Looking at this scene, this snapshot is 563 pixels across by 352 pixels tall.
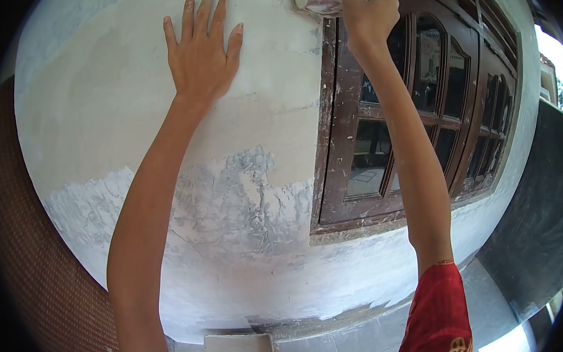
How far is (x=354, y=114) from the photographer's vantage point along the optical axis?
1.118 feet

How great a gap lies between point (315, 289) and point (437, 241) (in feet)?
1.760

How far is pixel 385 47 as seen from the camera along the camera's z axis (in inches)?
6.09

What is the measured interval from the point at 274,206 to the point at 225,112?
19.8 cm

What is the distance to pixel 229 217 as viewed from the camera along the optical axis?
37.6 centimetres

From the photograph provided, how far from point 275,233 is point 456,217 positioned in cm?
73.5

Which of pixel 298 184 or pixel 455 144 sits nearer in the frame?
pixel 298 184

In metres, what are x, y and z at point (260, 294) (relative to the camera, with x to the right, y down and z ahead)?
(-0.071, 0.393, 0.566)

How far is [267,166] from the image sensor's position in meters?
0.333

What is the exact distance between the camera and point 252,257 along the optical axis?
446 millimetres

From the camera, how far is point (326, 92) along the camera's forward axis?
1.023 ft

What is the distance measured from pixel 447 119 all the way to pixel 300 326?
1162 mm

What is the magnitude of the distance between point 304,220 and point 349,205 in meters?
0.125

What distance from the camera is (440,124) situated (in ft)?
1.230

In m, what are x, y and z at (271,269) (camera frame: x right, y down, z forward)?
(-0.028, 0.248, 0.483)

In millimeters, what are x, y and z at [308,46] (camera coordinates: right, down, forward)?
(37, -189, 241)

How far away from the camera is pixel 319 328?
0.960 metres

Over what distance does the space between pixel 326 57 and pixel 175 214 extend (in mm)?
409

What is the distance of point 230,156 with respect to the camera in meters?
0.315
